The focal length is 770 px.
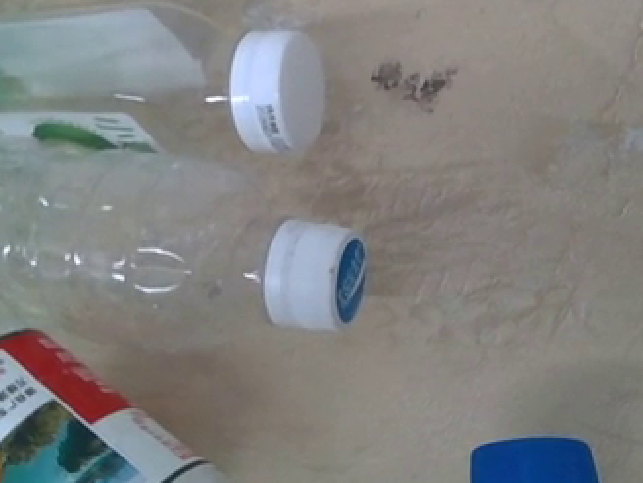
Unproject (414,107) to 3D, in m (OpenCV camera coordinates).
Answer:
(0.034, -0.048, 0.273)

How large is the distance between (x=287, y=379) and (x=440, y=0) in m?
0.149

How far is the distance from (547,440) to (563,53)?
137 millimetres

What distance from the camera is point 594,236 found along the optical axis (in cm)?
23.5

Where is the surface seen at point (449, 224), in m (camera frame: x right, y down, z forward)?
(0.042, -0.006, 0.253)

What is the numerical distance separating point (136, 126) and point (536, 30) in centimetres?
14.3

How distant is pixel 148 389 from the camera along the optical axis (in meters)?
0.271

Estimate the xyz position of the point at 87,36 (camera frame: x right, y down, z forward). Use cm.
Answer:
(-8.0, -7.0, 26.0)

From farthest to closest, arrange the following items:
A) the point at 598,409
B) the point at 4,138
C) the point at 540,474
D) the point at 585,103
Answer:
the point at 4,138
the point at 585,103
the point at 598,409
the point at 540,474

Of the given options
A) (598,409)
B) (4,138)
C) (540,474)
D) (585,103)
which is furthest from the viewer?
(4,138)

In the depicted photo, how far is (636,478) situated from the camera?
21.0 centimetres

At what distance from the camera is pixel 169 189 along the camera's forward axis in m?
0.230

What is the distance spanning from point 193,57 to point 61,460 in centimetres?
12.7

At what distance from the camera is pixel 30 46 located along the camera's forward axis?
0.272 meters

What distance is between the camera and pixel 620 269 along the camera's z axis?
0.229 meters

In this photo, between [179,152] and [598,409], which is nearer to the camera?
[598,409]

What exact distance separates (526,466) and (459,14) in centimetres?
16.7

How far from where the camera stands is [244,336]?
265mm

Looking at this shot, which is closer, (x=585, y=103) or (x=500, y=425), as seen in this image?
(x=500, y=425)

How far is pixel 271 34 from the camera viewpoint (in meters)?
0.242

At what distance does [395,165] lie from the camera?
0.879ft
